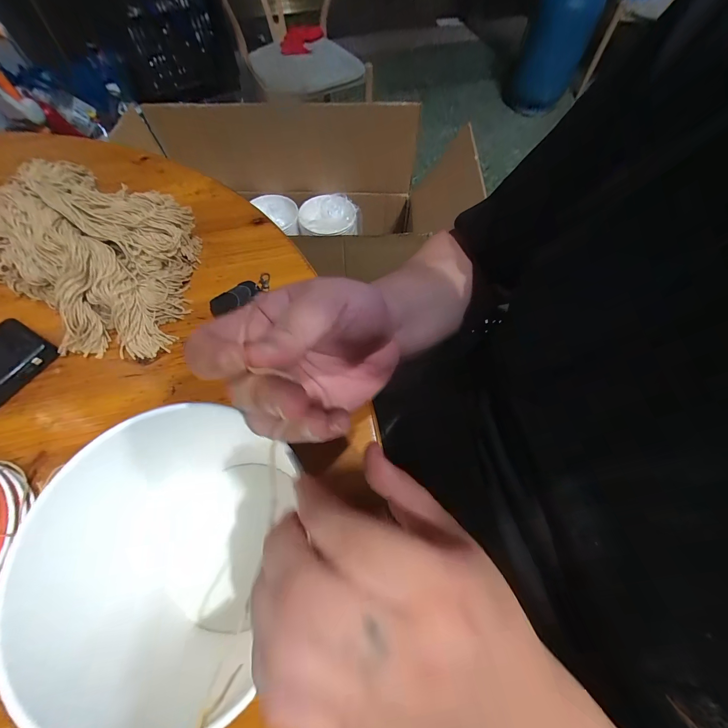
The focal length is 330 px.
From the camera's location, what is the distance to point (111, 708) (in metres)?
0.160

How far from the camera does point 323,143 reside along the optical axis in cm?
90.6

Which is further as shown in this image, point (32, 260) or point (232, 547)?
point (32, 260)

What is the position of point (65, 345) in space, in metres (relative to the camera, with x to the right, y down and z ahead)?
(-0.333, -0.020, 0.363)

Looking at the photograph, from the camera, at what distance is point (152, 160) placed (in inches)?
21.03

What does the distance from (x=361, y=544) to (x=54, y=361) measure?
17.00 inches

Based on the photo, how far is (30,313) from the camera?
1.319 ft

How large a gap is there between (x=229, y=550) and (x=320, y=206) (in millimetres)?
909

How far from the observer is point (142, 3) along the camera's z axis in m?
1.248

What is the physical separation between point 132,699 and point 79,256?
15.10 inches

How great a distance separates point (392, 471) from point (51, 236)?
424mm

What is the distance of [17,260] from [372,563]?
1.635ft

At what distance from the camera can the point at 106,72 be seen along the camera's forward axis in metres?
1.466

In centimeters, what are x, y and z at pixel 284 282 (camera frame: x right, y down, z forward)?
(-10.6, -10.9, 43.3)

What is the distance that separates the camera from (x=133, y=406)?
13.85 inches

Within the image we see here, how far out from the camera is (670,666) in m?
0.166

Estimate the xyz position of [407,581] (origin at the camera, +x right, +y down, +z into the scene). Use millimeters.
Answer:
(16, 82, 123)

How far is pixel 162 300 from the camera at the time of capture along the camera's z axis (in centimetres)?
39.2

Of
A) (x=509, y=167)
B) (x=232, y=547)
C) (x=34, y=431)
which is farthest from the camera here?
(x=509, y=167)

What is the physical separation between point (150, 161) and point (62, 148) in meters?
0.136

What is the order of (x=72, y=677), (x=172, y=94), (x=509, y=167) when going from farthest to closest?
(x=509, y=167) → (x=172, y=94) → (x=72, y=677)

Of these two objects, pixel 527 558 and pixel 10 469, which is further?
pixel 10 469

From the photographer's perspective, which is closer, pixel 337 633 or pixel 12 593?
pixel 337 633
